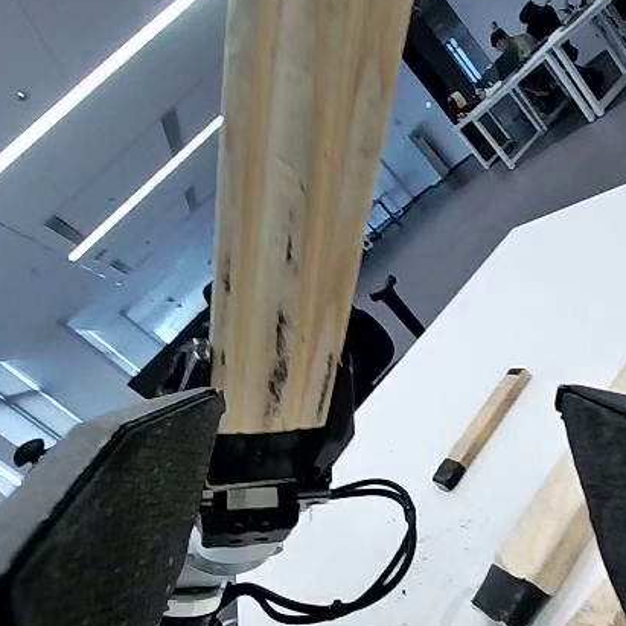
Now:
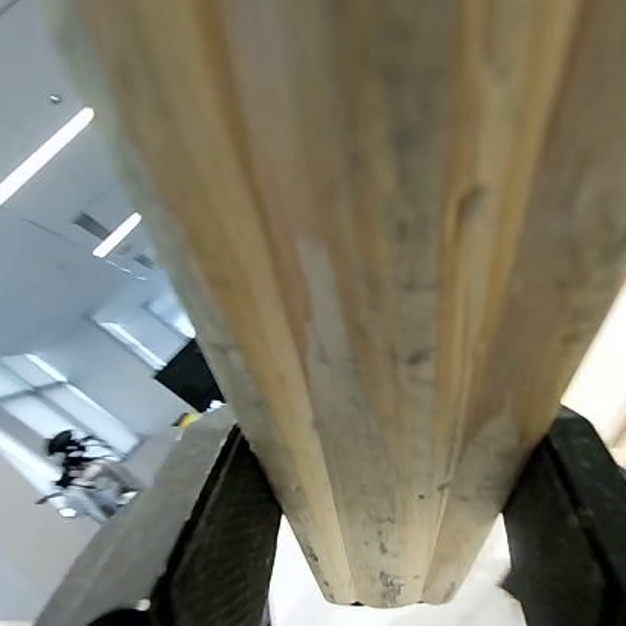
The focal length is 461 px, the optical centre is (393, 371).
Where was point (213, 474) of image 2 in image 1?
on the gripper
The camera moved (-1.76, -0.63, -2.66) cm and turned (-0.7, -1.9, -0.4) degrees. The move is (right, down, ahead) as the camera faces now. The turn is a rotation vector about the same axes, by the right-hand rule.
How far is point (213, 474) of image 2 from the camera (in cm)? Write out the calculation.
In image 1: it moves with the camera, so can't triangulate
Depth ≈ 6.3 cm
